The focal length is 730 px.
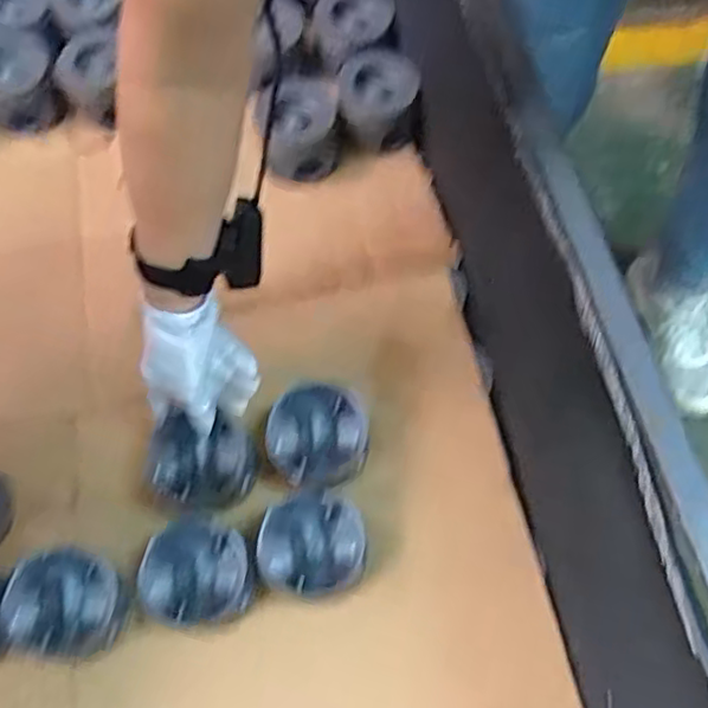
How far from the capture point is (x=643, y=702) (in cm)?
50.6

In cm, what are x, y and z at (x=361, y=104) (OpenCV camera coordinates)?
(0.8, -27.2, 79.6)

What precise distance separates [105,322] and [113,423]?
0.11 meters

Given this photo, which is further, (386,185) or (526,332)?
(386,185)

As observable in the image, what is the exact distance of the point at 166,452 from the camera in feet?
2.11

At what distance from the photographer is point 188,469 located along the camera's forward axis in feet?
2.15

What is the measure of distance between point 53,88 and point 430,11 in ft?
1.44

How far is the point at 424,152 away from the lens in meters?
0.83

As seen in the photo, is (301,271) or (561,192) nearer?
(561,192)

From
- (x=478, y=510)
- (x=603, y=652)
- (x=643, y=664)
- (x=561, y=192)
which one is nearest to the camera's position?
(x=561, y=192)

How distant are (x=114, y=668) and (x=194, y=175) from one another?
0.43m

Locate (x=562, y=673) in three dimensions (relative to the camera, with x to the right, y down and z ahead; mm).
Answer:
(181, 276, 630)

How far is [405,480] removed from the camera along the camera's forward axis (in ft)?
2.27

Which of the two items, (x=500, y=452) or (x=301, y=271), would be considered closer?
(x=500, y=452)

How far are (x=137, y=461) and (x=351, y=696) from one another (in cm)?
30.0

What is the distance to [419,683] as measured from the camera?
628mm

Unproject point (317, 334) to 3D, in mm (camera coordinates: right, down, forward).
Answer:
(-37, -20, 746)

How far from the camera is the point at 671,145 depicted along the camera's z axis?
50.09 inches

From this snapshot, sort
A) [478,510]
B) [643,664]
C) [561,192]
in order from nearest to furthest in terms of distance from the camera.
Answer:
1. [561,192]
2. [643,664]
3. [478,510]

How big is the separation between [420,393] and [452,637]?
227 millimetres

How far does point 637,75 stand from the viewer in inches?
51.76

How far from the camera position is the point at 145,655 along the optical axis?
25.01 inches

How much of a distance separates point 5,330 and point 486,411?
1.669 feet
